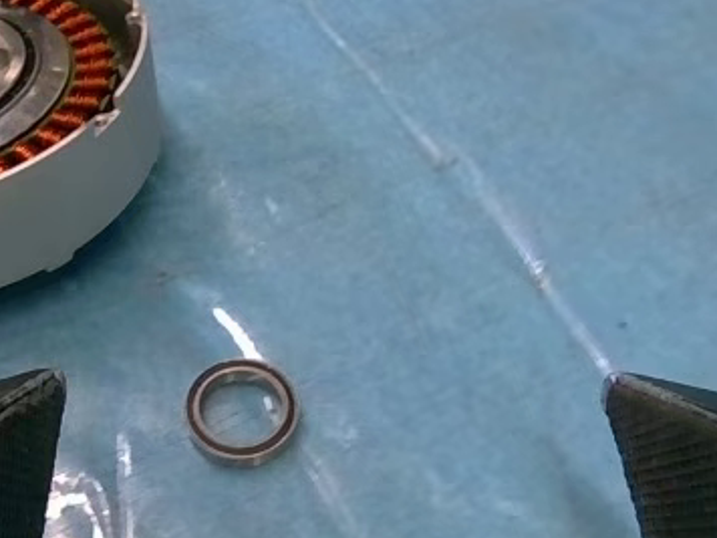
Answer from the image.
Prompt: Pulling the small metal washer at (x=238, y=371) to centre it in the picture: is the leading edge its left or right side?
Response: Right

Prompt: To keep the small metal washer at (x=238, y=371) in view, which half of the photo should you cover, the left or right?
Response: Right

